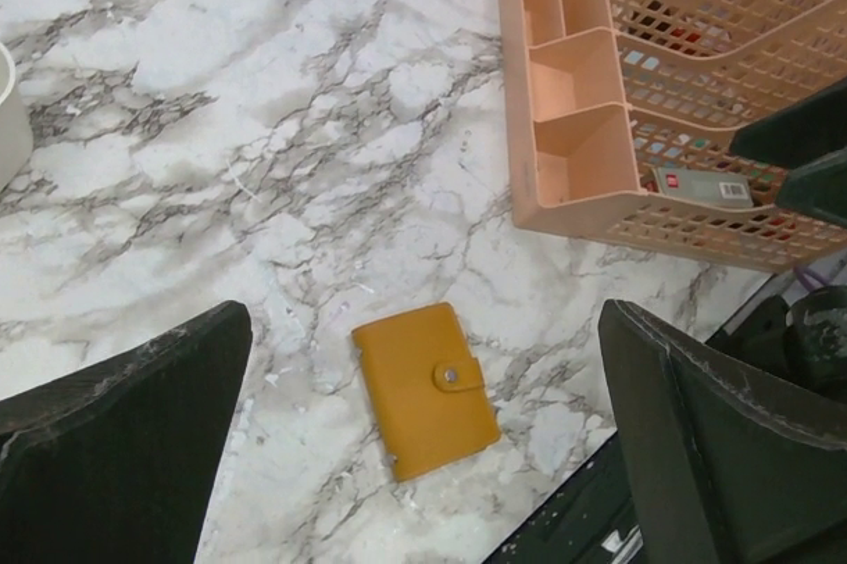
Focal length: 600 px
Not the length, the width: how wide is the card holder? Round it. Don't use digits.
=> eight centimetres
